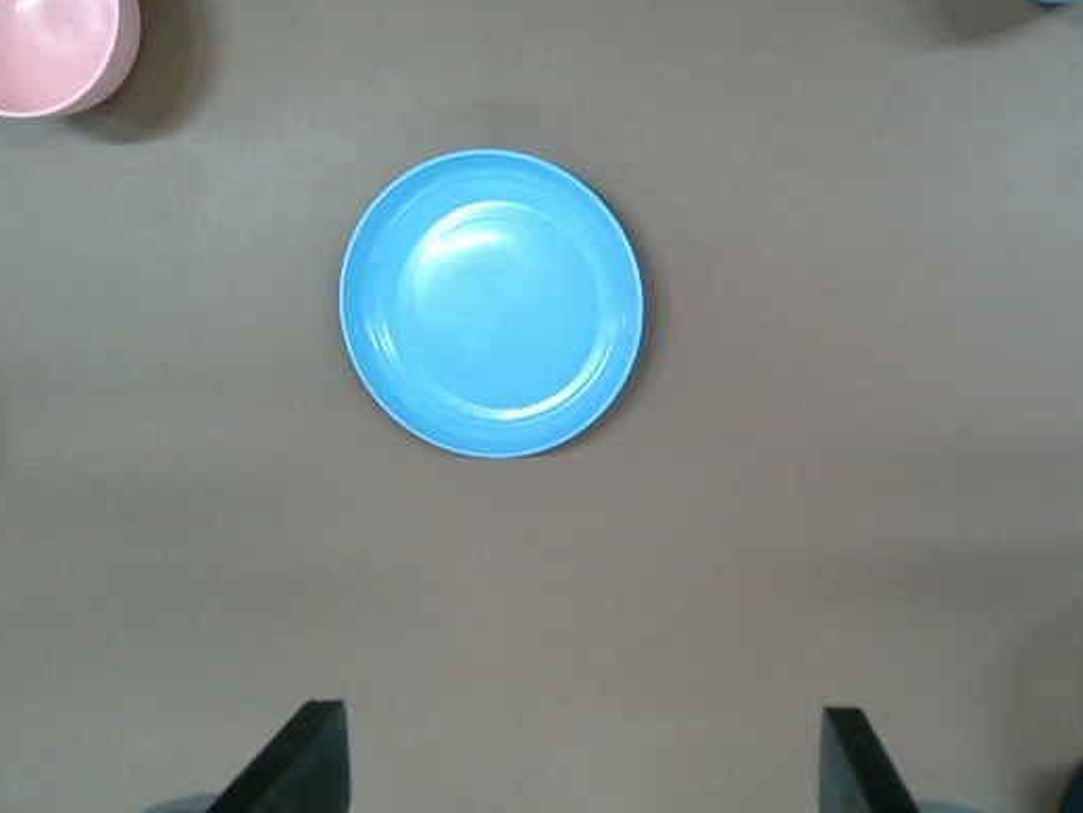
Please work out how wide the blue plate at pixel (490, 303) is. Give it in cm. Around 20.2 cm.
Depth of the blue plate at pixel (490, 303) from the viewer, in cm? Around 54.5 cm.
